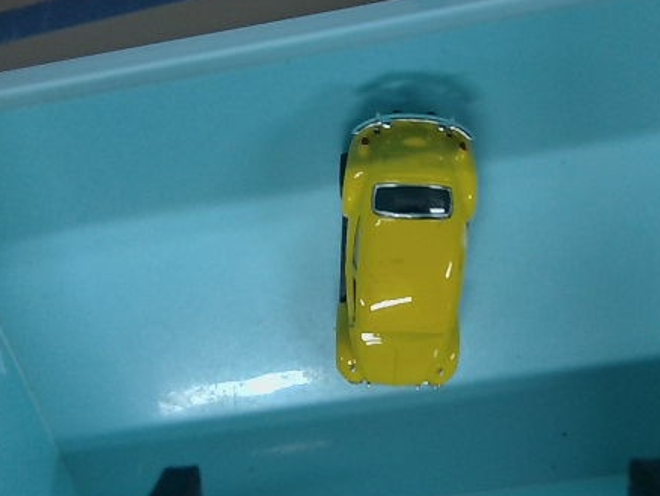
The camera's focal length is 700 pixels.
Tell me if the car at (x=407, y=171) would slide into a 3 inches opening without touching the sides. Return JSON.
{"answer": true}
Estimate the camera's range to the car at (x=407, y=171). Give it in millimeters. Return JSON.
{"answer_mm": 226}
